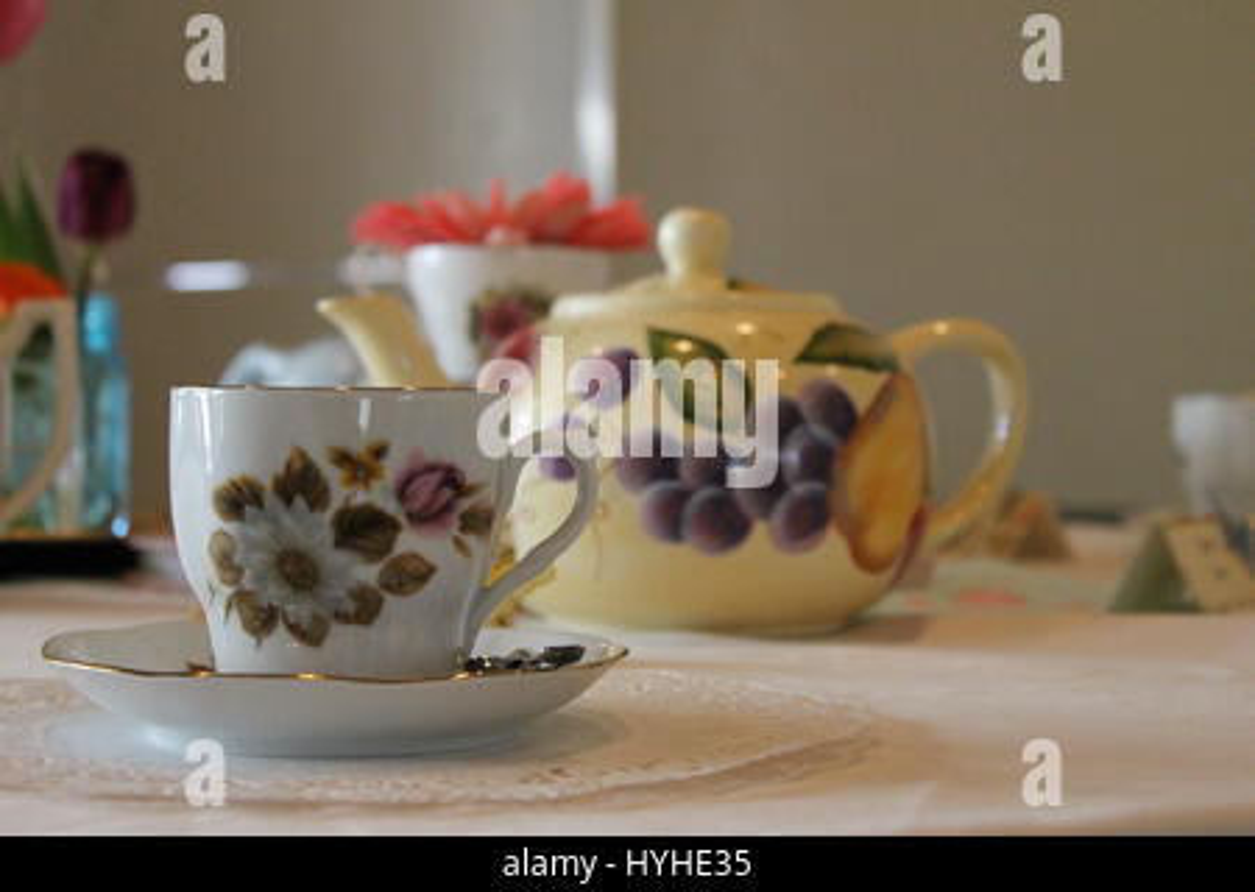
The teapot lid is how far from the camera? Answer in millimetres. A rough figure will do. Number only.

1001

which is nearer, the saucer or point (207, 140)

saucer

What's the as-the-crow-flies distance from the yellow teapot at (695, 494) to the pink floral arrangement at (506, 218)? Answer in millimetres. A rough figure will do. Number only.

317

Now determine: the yellow teapot at (695, 494) or the pink floral arrangement, which is farther from the camera?

pink floral arrangement

Please compute the straight-line distance between the teacup at (344, 528) and the saucer at (319, 701). Answer in millimetres. A rough figure will do. Number only.

65

Need depth of the teacup at (344, 528) from the camera. Answer in millimetres. A rough figure will do. Number only.

743

How far away from the viewer does point (626, 377) sit? Answer in millimetres. A rough figure will do. Number only.

958

